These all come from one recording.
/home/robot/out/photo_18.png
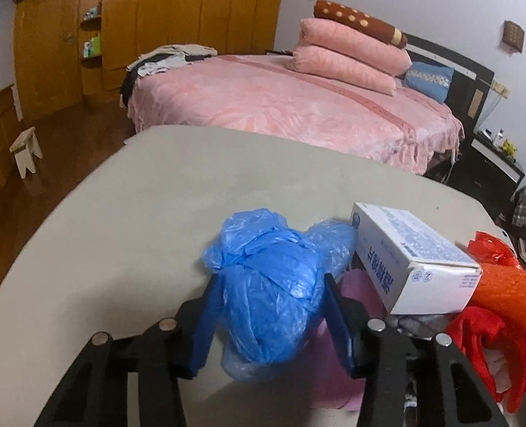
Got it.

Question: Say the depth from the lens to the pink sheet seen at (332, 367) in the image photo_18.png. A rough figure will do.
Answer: 97 millimetres.

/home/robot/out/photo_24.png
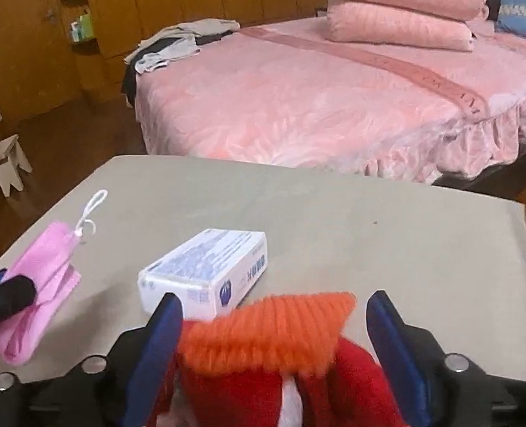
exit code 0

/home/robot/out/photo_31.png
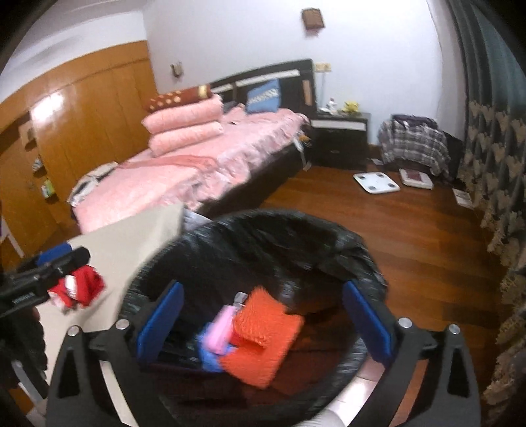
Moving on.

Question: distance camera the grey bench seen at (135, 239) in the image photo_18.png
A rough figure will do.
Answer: Maybe 171 millimetres.

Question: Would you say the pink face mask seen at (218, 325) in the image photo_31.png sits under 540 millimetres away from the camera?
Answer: yes

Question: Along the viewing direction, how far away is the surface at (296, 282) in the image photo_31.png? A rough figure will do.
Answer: It's 347 millimetres away.

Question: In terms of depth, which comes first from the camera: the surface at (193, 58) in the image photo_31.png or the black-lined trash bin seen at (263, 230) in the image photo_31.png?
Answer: The black-lined trash bin seen at (263, 230) in the image photo_31.png is nearer.

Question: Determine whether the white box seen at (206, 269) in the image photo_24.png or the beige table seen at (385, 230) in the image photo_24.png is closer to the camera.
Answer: The white box, I think.

